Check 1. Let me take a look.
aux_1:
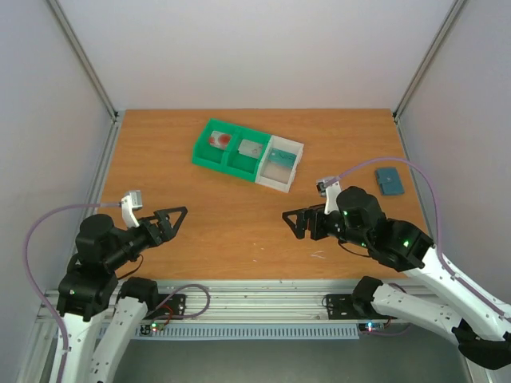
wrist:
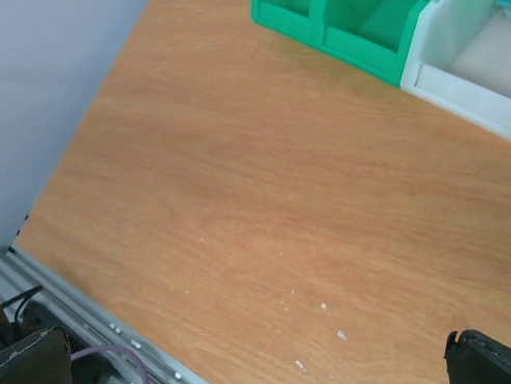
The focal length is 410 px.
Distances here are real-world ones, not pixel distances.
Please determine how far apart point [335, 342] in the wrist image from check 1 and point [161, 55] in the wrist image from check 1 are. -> Just about 51.5cm.
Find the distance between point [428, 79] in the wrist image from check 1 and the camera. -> Roughly 35.7cm from the viewpoint.
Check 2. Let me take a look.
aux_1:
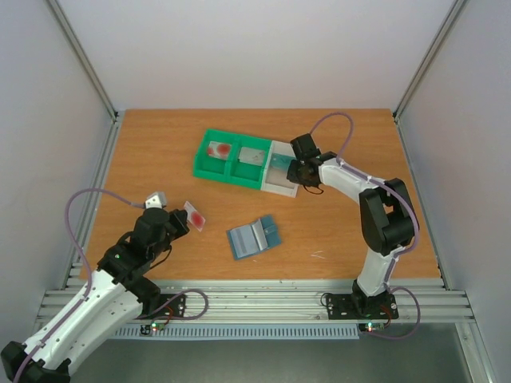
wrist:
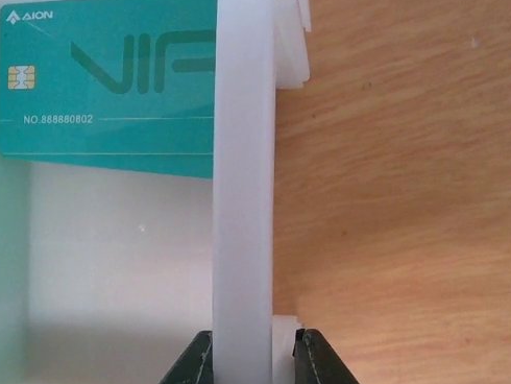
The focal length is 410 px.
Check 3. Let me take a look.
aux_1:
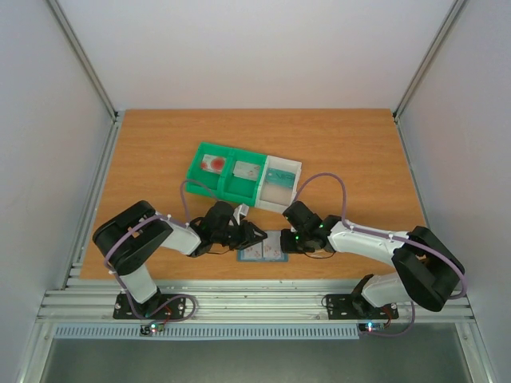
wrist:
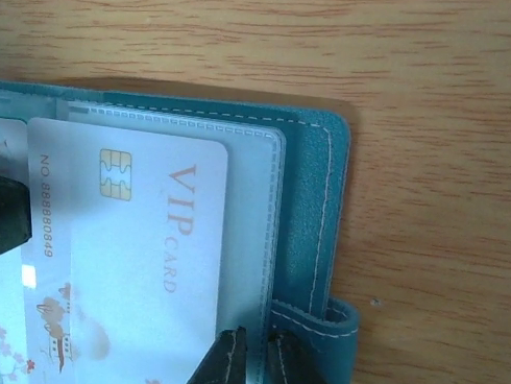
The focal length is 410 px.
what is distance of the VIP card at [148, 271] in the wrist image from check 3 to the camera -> Its depth is about 9.6cm.
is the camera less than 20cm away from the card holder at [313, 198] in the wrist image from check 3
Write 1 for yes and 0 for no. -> 1
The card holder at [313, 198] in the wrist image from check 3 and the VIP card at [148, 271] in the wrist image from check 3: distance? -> It's about 4.2cm.
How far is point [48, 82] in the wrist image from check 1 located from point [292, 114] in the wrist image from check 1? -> That's roughly 49.5cm.
